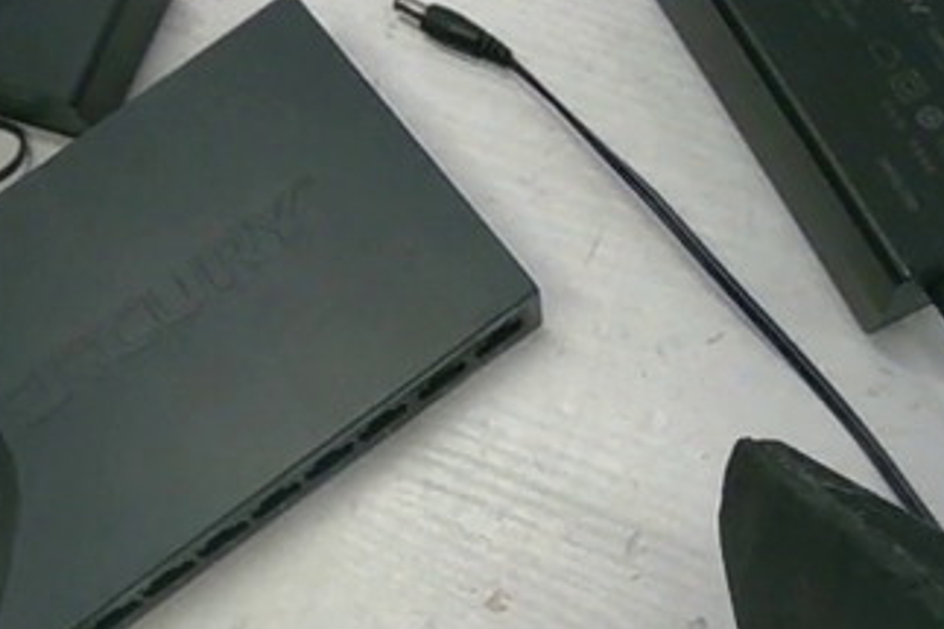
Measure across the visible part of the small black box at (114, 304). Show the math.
Real size: about 10.0 cm
Endpoints: (23, 178), (267, 518)
Apparent size = sqrt((267 - 23)^2 + (518 - 178)^2) = 418 px
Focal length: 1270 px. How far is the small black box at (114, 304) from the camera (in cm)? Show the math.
Distance from the camera = focal length * real size / apparent size = 1270 * 10.0 / 418 = 30.4 cm
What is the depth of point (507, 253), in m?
0.279
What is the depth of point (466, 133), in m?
0.318
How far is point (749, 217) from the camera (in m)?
0.299
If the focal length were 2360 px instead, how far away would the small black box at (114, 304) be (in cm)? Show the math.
Distance from the camera = focal length * real size / apparent size = 2360 * 10.0 / 418 = 56.5 cm
